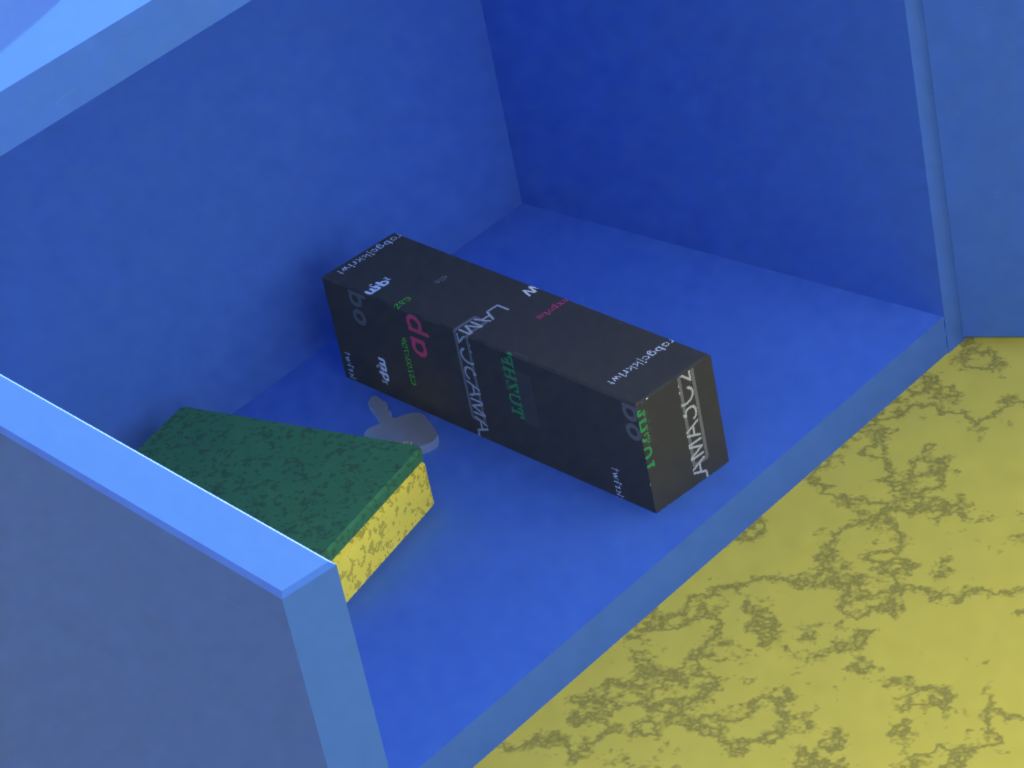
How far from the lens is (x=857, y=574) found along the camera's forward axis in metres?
1.126

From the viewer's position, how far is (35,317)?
1172mm

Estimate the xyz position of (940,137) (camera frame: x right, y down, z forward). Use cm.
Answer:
(16.1, -9.3, 119.2)

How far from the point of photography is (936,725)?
3.440 ft

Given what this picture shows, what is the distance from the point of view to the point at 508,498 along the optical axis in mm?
1176

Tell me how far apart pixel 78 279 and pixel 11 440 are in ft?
1.609

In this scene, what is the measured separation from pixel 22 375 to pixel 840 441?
306mm

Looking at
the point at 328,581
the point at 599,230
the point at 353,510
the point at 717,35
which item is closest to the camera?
the point at 328,581

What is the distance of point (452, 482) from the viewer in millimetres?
1192

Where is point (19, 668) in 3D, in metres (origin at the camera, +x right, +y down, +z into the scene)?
(-0.119, 0.069, 0.766)

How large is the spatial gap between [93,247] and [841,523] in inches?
11.65

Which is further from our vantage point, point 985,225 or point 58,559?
point 985,225

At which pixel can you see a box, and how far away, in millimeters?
(529, 370), 1165 millimeters

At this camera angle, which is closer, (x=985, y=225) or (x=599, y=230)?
(x=985, y=225)

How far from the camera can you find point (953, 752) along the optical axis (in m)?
1.035

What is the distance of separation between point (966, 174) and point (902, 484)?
0.123 meters

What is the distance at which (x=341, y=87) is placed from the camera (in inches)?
49.79

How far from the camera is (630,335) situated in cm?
116.5
